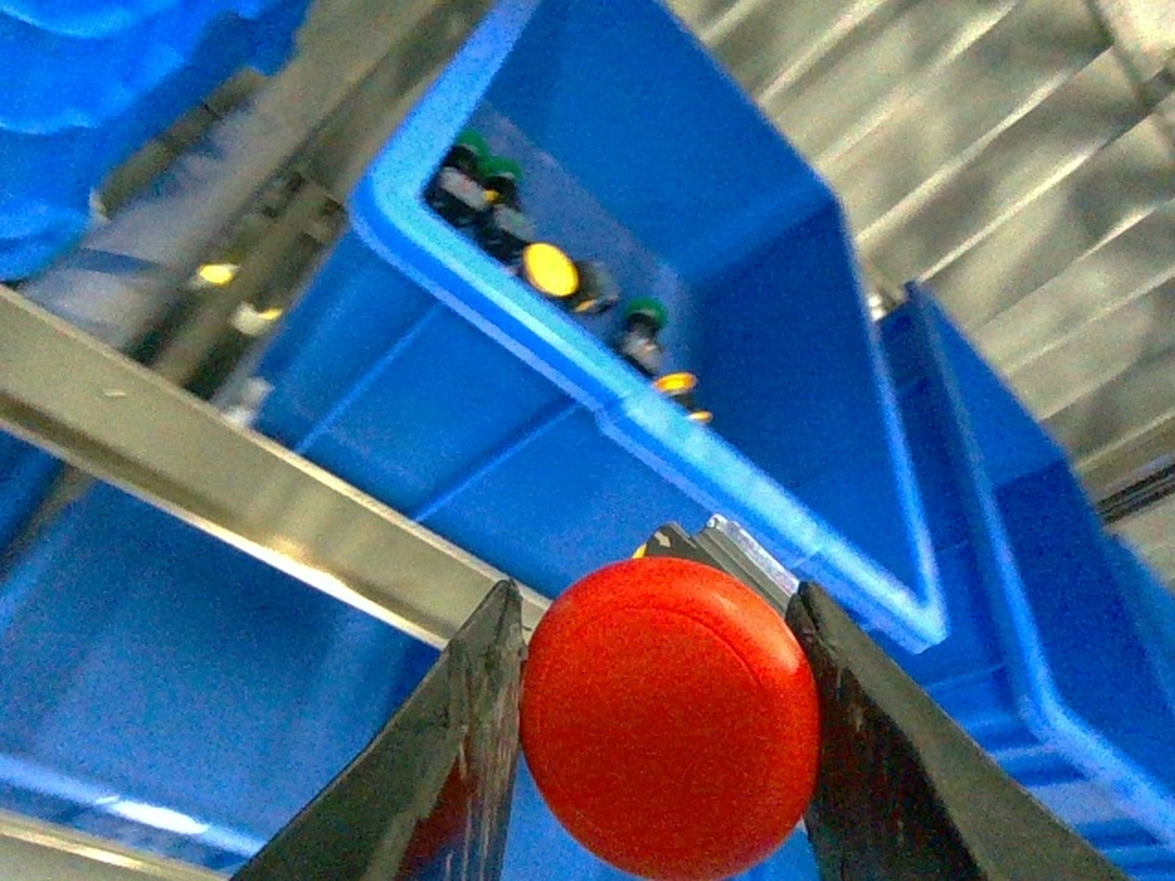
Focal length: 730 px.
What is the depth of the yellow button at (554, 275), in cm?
55.0
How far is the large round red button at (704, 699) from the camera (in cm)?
8.3
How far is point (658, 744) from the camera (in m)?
0.08
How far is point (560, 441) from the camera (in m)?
0.32
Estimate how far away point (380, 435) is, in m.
0.34
